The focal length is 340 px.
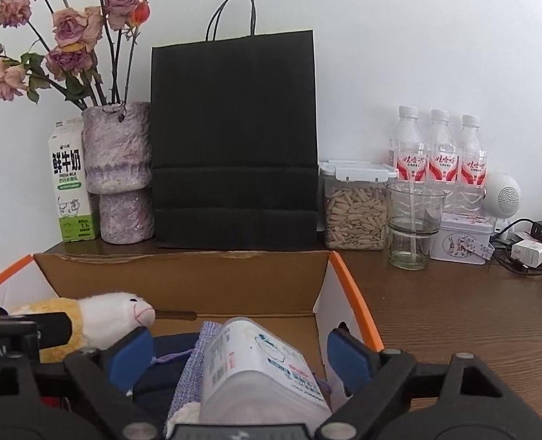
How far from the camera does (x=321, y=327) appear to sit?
11.37 inches

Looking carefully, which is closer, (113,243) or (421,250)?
(421,250)

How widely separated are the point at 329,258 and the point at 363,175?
0.655 feet

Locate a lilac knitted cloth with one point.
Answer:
(195,361)

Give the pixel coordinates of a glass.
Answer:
[413, 225]

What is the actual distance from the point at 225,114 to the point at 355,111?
0.737 ft

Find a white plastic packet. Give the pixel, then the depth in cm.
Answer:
(263, 374), 13.7 cm

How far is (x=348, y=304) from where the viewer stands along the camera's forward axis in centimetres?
23.5

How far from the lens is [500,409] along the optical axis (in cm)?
5.1

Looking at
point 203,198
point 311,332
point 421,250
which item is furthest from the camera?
point 203,198

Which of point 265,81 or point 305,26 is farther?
point 305,26

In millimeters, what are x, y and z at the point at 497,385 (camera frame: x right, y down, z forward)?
(60, 40, 65)

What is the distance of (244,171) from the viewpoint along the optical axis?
1.583 ft

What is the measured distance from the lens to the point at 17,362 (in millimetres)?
65

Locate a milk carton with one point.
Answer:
(70, 189)

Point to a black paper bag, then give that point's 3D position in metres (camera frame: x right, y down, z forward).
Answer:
(236, 143), at (-0.048, -0.110, 0.476)

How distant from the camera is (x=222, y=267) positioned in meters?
0.310

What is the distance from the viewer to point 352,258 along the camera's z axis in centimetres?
47.1

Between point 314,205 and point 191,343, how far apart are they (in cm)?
29.9

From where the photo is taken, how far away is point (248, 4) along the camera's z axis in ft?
1.642

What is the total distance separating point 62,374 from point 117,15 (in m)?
0.474

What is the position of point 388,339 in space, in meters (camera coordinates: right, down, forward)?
(0.112, 0.108, 0.286)
